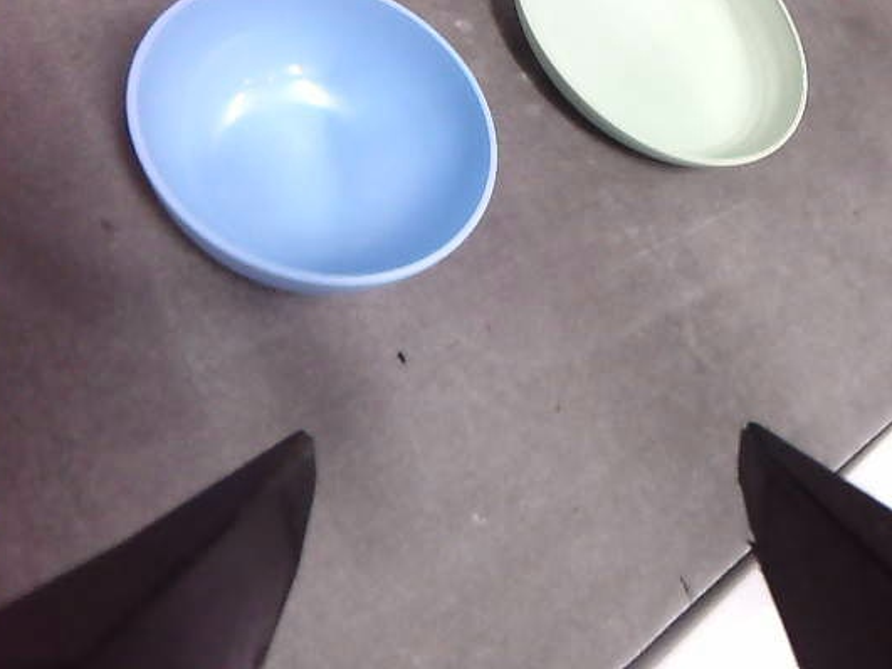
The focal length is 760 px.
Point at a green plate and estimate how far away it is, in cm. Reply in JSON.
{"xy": [659, 15], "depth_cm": 47.7}
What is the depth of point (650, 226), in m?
0.411
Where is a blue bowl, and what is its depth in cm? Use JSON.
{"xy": [311, 126], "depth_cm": 33.9}
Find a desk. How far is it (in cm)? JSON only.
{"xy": [535, 350], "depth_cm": 35.2}
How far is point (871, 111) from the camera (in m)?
0.538
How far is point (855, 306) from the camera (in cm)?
45.3
